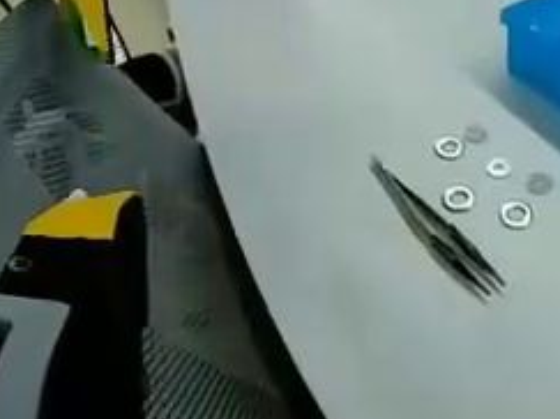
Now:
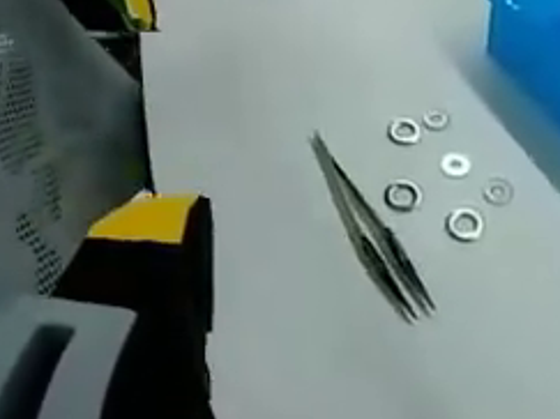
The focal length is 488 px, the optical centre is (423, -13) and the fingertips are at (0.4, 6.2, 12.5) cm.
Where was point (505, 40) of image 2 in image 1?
[523, 58]
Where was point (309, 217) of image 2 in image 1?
[380, 226]
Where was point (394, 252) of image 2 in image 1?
[460, 244]
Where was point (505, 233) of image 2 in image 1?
[552, 217]
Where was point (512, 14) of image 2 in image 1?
[527, 35]
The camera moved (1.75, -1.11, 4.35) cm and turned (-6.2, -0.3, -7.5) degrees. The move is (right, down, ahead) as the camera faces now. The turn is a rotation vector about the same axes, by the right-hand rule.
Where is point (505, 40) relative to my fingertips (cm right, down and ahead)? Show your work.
Same point in image 1: (523, 58)
Lens distortion: too large to triangulate
Estimated depth ≈ 31.3 cm
Right of the camera = (x - centre x) * depth / focal length = (505 - 423) * 31.3 / 488 = 5.3 cm
Down from the camera = (y - centre y) * depth / focal length = (40 - (-13)) * 31.3 / 488 = 3.4 cm
Offset = (right, down, depth) - fingertips = (5.3, 3.4, 31.3) - (0.4, 6.2, 12.5) = (4.9, -2.8, 18.8) cm
Between the fingers? no
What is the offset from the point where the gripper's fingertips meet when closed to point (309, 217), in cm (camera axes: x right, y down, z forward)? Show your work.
Same point in image 1: (380, 226)
Lens distortion: significant, but it mostly cancels in the depth
Corrected for the turn = (380, 226) rotated by (6.2, 0.3, 7.5) degrees = (358, 157)
Disparity in y = 157 - 217 = -60 px
Pixels from centre = 157 - (-13) = 170 px
Depth = (focal length * move down - pixels from centre * move ahead) / disparity = (488 * (-1.11) - 170 * 4.35) / (-60) = (-541.68 - 739.5) / (-60) = -1281.18 / (-60) = 21.4 cm
Right of the camera ≈ -5.5 cm
Down from the camera ≈ 11.2 cm
Offset = (right, down, depth) - fingertips = (-5.5, 11.2, 21.4) - (0.4, 6.2, 12.5) = (-5.9, 5.0, 8.9) cm
Between the fingers? no
